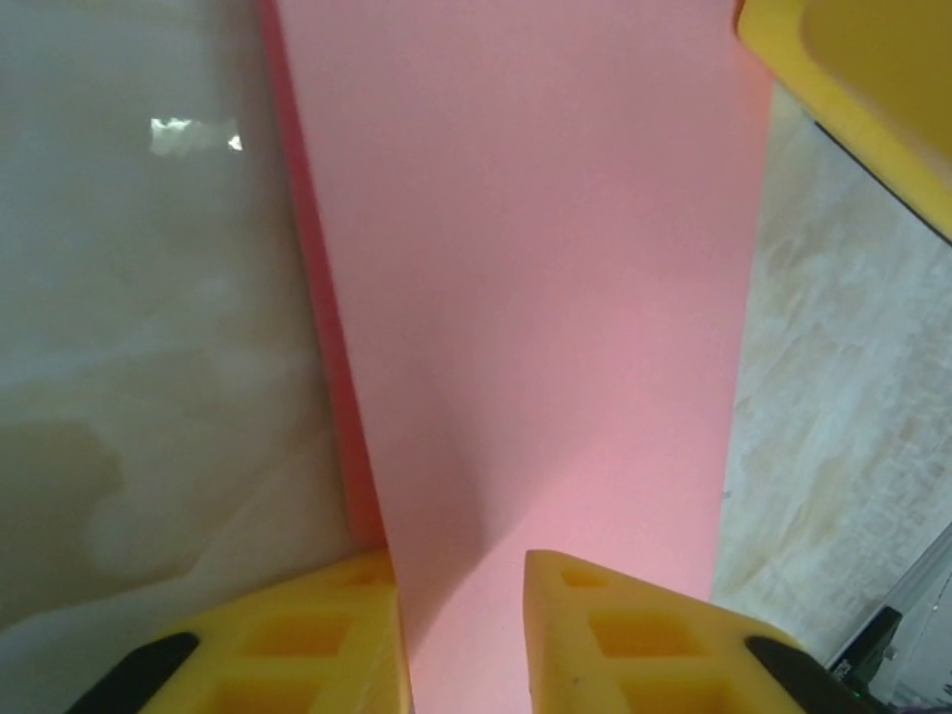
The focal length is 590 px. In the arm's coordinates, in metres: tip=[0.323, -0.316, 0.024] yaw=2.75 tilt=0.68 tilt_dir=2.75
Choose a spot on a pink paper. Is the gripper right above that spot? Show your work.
Pink paper: pixel (533, 170)
Going straight down, the gripper lands at: (453, 559)
Error right in the image ≈ 0.016 m
Error up in the image ≈ 0.060 m
Image right, in the arm's axes = (cos(yaw), sin(yaw)) = (cos(2.75), sin(2.75)) = (-0.924, 0.382)
Image up, in the arm's axes = (-sin(yaw), cos(yaw)) = (-0.382, -0.924)
Move = error right × image right + error up × image up = 0.016 × (-0.924, 0.382) + 0.060 × (-0.382, -0.924) = (-0.038, -0.049) m
New position = tip + move = (0.323, -0.316) + (-0.038, -0.049) = (0.285, -0.365) m
Length of the move = √((-0.038)² + (-0.049)²) = 0.062 m
Lined up (within 0.02 m)? 0.062 ≥ 0.02, so no
